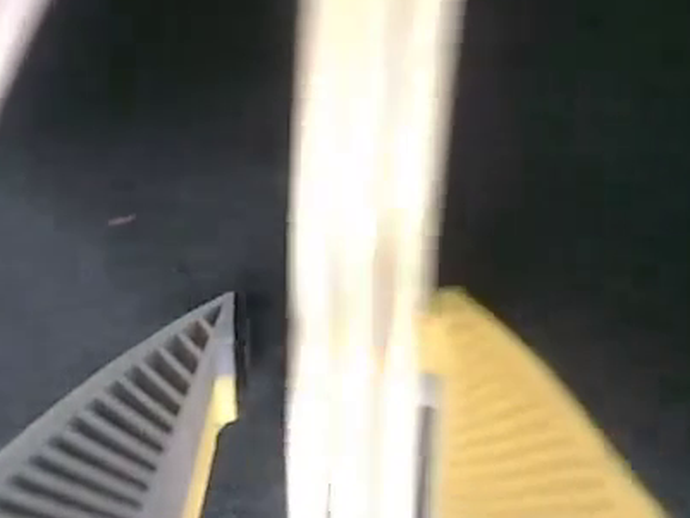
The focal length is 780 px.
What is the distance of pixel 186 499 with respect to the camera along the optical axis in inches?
3.96

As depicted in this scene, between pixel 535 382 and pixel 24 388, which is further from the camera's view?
pixel 24 388

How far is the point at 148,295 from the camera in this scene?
11.9 cm

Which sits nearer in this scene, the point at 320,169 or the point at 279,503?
the point at 320,169

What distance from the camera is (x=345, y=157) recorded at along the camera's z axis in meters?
0.108

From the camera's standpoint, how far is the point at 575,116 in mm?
104

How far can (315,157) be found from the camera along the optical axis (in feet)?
0.355

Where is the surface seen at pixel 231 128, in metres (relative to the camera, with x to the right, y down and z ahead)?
(-0.016, -0.018, 0.107)

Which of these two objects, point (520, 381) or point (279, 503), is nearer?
point (520, 381)

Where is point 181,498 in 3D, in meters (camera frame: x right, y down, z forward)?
(-0.020, 0.029, 0.098)

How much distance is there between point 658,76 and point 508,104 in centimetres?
1.8

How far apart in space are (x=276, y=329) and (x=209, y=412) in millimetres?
17

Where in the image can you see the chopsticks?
(370,140)

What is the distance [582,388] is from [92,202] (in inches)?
3.06

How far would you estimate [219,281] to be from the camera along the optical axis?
118 mm

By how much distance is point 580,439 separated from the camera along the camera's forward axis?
9.6 centimetres

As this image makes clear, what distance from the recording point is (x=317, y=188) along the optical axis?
110mm

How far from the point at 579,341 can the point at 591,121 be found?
0.033m
